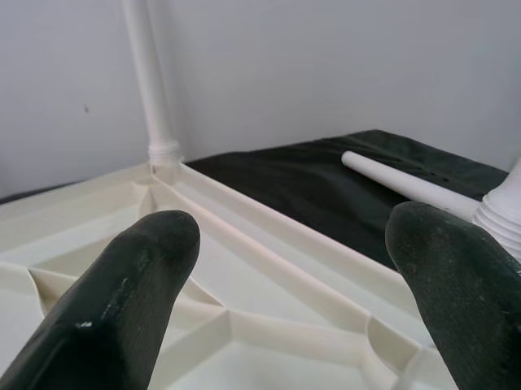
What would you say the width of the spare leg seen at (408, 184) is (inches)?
Something like 1.2in.
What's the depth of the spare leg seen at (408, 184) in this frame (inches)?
Looks like 17.4in.
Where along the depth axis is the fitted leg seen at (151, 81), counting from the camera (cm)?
Estimated at 47.2cm.
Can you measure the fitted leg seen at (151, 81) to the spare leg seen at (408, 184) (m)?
The distance is about 0.387m.
